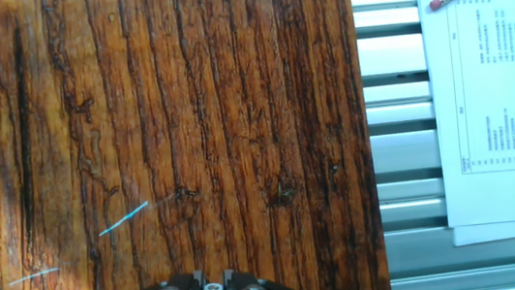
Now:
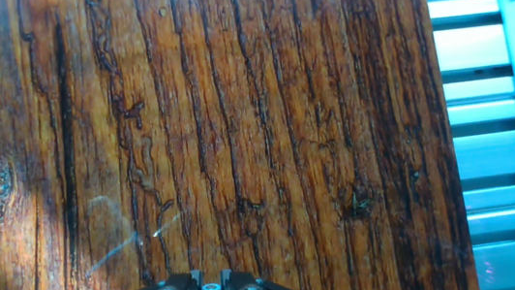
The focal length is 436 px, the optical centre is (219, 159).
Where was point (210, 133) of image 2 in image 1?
[153, 128]
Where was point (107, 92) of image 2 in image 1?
[60, 89]
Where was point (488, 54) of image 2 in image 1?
[409, 60]
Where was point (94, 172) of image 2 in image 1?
[48, 160]
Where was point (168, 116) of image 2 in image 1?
[115, 112]
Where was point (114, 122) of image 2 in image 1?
[66, 116]
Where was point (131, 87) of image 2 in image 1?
[81, 85]
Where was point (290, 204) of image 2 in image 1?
[223, 192]
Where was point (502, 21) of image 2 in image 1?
[422, 31]
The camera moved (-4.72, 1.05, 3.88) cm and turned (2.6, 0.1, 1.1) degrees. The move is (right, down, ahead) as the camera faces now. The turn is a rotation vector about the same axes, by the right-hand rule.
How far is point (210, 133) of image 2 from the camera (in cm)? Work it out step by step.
In image 1: (153, 128)
Lens distortion: small
Without the rotation = (153, 128) rotated by (-2.6, -0.1, -1.1) degrees = (152, 149)
Parallax in x = 152 - 210 = -58 px
Pixels from centre = 152 - 219 = -67 px
Depth = (focal length * move right - pixels from centre * move ahead) / parallax = (436 * (-4.72) - (-67) * 3.88) / (-58) = (-2057.92 - (-259.96)) / (-58) = -1797.96 / (-58) = 31.0 cm
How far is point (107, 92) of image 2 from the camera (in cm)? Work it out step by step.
In image 1: (60, 89)
Lens distortion: small
Without the rotation = (60, 89) rotated by (-2.6, -0.1, -1.1) degrees = (59, 112)
Parallax in x = 59 - 107 = -48 px
Pixels from centre = 59 - 219 = -160 px
Depth = (focal length * move right - pixels from centre * move ahead) / parallax = (436 * (-4.72) - (-160) * 3.88) / (-48) = (-2057.92 - (-620.8)) / (-48) = -1437.12 / (-48) = 29.9 cm
